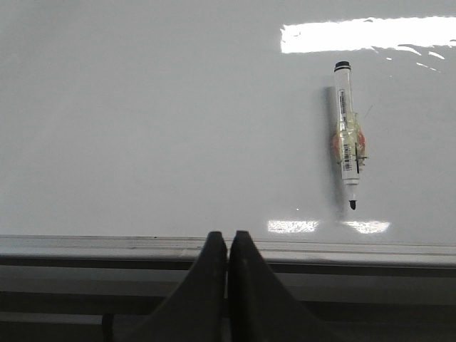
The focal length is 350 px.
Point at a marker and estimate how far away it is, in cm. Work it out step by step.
Pixel: (349, 142)
Opposite edges: (335, 66), (356, 184)
Apparent size = √((356 − 335)² + (184 − 66)²) = 120 px
True size ≈ 11.2 cm
Distance from the camera = focal length × true size ÷ apparent size = 350 × 11.2 ÷ 120 = 32.7 cm
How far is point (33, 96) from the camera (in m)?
0.368
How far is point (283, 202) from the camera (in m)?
0.325
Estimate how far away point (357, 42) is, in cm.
36.9
